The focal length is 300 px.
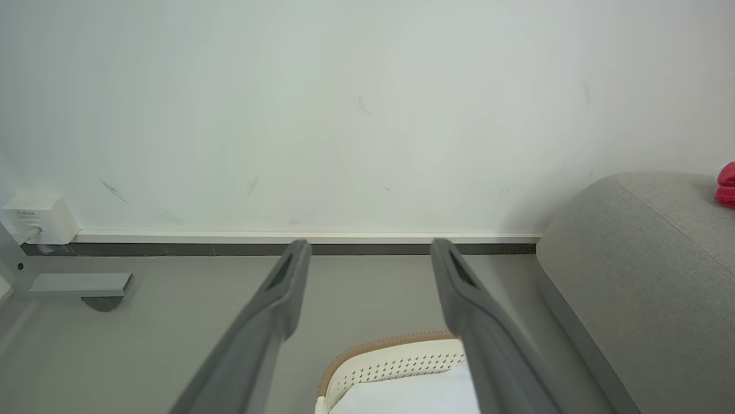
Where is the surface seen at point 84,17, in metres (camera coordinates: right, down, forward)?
(-0.407, -0.275, 0.412)

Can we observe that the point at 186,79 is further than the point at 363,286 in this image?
No

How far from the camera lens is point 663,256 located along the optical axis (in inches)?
16.79

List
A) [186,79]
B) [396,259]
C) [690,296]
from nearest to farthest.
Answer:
[690,296]
[186,79]
[396,259]

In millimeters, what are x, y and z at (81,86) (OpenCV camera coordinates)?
(-461, -195, 461)

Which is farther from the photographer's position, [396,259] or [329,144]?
[396,259]

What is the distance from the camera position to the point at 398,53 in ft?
1.651

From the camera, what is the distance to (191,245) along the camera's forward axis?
66.8 centimetres

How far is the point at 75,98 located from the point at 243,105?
271 millimetres

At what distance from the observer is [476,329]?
70 millimetres

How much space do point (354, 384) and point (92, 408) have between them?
420mm

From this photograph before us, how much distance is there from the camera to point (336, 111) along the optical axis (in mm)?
546

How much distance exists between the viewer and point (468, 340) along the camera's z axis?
0.075 m

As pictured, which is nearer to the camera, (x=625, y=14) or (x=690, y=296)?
(x=690, y=296)

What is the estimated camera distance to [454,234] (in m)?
0.759

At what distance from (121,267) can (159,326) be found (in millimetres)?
198

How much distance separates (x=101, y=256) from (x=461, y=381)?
2.626 feet

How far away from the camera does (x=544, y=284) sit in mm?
647

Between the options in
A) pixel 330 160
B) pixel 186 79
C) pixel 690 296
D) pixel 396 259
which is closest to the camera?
pixel 690 296

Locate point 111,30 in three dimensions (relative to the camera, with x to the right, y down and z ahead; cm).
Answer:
(-37.6, -26.1, 42.7)

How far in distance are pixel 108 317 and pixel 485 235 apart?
855mm

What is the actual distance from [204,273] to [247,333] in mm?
686

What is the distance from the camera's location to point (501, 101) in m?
0.574
